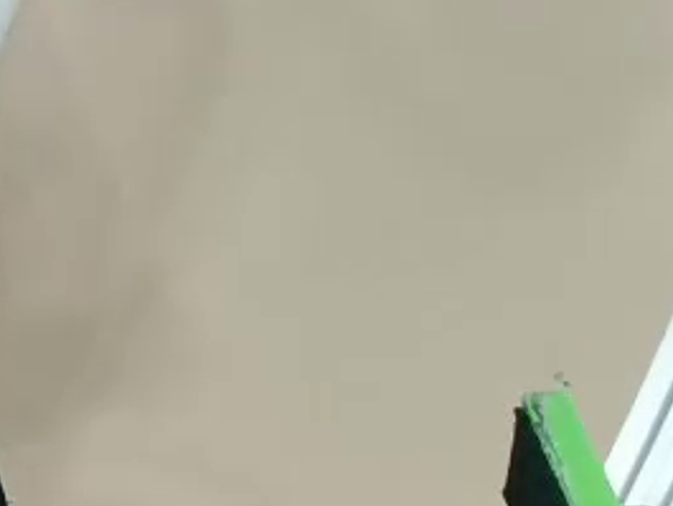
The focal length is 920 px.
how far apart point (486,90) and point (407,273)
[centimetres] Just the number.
9.7
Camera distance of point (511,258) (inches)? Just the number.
16.7
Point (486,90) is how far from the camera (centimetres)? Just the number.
43.6
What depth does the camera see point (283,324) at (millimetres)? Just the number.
410
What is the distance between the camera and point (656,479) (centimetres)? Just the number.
56.1
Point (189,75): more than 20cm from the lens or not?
yes
